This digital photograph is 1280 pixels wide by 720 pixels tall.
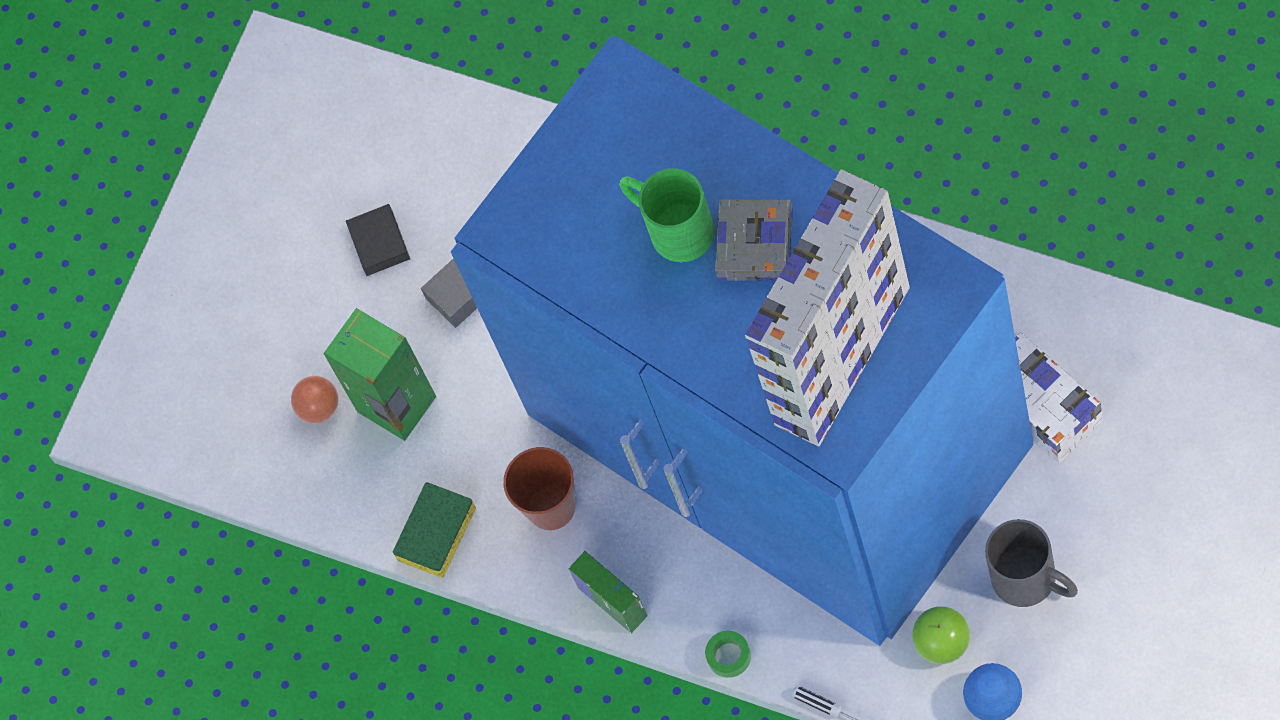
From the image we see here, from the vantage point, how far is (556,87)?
604.5 cm

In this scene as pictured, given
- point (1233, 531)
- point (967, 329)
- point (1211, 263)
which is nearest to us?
point (967, 329)

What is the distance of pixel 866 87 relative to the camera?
597.8 cm

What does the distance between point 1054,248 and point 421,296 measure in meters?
1.01

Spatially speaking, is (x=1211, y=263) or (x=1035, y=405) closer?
(x=1035, y=405)

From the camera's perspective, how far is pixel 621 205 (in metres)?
4.71

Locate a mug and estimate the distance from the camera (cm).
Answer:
(1024, 564), 503.3 cm

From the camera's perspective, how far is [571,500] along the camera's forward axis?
5.08 m

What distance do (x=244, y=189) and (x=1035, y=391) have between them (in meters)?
1.02

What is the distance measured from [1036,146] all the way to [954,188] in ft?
0.41

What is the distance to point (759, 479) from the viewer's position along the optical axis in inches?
185.05

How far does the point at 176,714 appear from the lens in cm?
579.1

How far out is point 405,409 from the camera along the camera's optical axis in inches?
202.86

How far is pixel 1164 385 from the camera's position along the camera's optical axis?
200.46 inches

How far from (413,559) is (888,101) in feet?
3.92

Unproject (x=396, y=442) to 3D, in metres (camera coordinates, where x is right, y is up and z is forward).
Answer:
(-0.289, -0.098, 5.204)

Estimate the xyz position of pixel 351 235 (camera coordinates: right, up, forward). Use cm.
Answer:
(-34.8, 15.0, 528.6)

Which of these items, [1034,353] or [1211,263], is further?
[1211,263]
